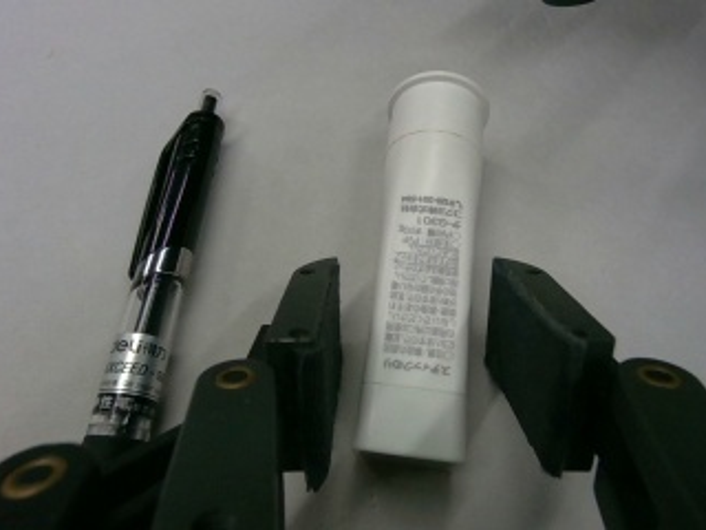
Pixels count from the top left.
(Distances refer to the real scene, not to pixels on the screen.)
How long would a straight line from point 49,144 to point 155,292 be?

~0.071 metres

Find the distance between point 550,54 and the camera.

~0.161 metres

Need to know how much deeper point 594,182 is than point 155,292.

~0.023 metres

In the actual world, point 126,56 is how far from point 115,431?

~0.128 metres

